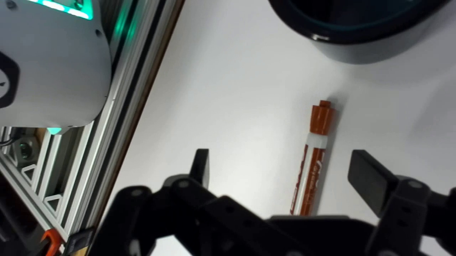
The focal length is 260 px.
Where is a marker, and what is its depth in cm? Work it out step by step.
Position in the image: (322, 110)
Endpoints: (303, 156), (322, 160)
Apparent span = sqrt((322 - 303)^2 + (160 - 156)^2) = 19 px
True span: about 1.6 cm
Distance from the camera = focal length * true span / apparent span = 260 * 1.6 / 19 = 21.9 cm
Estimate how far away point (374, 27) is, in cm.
12.7
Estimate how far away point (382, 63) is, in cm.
20.6
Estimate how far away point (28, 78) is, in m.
0.241
